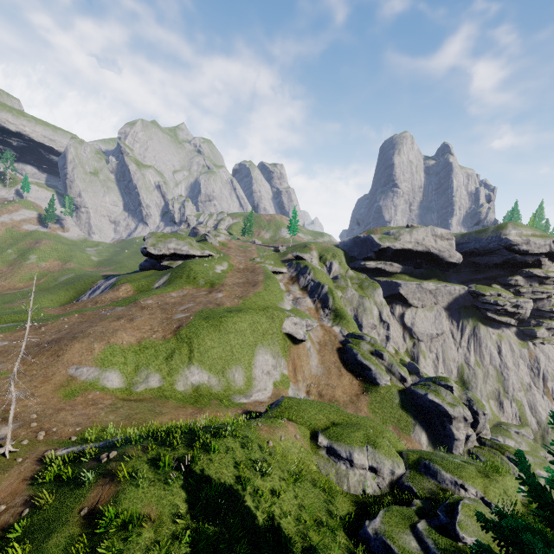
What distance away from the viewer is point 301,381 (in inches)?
1209

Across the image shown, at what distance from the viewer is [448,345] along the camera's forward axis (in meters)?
59.9

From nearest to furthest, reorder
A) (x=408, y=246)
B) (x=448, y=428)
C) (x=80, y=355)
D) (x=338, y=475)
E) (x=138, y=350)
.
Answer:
1. (x=338, y=475)
2. (x=80, y=355)
3. (x=138, y=350)
4. (x=448, y=428)
5. (x=408, y=246)

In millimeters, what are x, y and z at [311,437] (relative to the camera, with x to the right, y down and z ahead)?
(2243, 10534, 18172)

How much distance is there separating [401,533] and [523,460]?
7.99 metres

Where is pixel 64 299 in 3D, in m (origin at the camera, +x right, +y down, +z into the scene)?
(-42.27, 4.39, 55.09)

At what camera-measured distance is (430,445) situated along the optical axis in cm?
2688

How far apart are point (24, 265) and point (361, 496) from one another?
8341 cm

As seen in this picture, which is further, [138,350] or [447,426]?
[447,426]

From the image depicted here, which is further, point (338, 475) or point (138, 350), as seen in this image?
point (138, 350)

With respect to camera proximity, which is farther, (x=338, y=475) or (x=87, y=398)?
(x=87, y=398)

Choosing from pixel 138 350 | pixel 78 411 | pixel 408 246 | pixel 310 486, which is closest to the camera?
pixel 310 486

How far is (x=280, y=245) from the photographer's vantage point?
255 feet

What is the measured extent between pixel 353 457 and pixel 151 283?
125 ft

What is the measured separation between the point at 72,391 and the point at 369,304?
47406 mm

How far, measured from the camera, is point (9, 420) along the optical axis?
44.4 feet

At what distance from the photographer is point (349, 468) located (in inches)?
655

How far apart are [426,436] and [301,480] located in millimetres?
19168

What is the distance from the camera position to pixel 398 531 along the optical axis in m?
12.1

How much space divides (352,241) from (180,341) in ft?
182

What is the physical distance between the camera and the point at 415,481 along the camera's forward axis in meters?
15.6

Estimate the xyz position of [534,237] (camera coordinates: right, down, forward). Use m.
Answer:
(55.14, -8.43, 59.31)

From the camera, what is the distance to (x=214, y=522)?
10594mm
